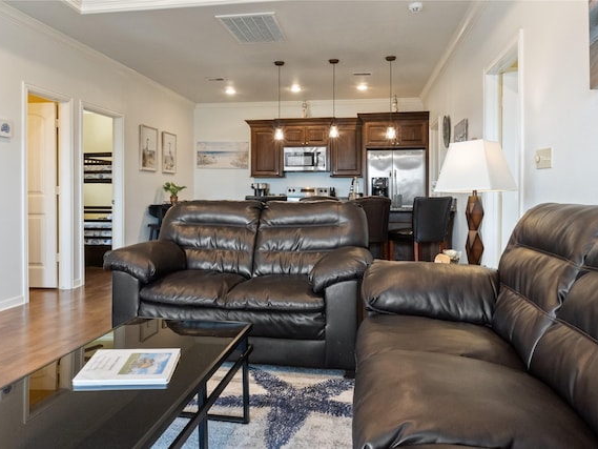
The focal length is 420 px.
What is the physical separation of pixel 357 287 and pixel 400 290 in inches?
19.8

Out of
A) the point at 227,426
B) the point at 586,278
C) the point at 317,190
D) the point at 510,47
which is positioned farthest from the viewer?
the point at 317,190

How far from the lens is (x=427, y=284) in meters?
1.87

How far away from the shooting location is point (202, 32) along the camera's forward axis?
14.7 ft

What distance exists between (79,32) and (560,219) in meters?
4.77

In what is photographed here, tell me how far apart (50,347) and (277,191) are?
5459mm

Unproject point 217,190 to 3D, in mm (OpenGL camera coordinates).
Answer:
(-1588, 650, -8140)

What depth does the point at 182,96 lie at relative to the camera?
292 inches

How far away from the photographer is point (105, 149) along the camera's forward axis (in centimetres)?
686

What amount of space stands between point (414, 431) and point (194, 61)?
18.1ft

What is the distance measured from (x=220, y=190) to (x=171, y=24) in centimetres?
410

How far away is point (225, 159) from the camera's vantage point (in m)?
8.07

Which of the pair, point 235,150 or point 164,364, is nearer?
point 164,364

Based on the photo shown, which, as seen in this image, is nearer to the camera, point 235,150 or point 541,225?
point 541,225

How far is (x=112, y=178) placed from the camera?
566 centimetres

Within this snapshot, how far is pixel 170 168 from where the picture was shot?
7144mm

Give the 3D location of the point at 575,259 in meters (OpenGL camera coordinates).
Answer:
(0.88, -0.11, -1.37)

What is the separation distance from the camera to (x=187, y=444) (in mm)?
1707

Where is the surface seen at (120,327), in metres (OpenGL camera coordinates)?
(-0.81, -0.47, -1.89)

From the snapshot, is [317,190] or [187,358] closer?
[187,358]

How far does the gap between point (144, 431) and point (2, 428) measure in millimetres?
378

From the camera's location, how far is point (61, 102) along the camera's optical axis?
461cm

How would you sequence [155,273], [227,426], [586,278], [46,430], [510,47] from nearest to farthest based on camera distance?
1. [46,430]
2. [586,278]
3. [227,426]
4. [155,273]
5. [510,47]
